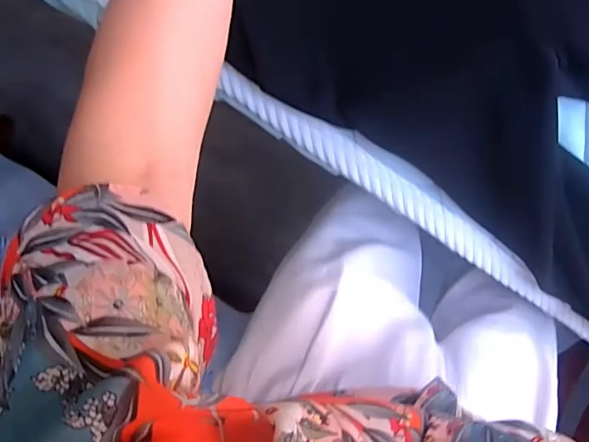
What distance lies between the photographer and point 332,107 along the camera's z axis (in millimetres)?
407

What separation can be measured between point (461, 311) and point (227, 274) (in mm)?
810

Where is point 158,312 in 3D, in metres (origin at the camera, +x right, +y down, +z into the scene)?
(-0.054, 0.037, 0.197)

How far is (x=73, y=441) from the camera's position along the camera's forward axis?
14.4 cm

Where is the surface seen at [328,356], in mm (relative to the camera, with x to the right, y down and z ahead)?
(29, 117, 432)

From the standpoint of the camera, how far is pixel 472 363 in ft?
1.439

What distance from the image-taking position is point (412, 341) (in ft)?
1.488

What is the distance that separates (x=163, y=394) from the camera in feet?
0.527

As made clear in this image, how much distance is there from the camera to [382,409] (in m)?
0.226

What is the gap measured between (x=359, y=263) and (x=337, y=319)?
84 millimetres

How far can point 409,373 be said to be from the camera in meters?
0.414

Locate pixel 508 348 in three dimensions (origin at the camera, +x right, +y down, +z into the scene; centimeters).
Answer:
(21.8, 13.3, 48.1)

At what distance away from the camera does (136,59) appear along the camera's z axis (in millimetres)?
242

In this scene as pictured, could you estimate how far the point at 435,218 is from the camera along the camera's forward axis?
0.469 meters
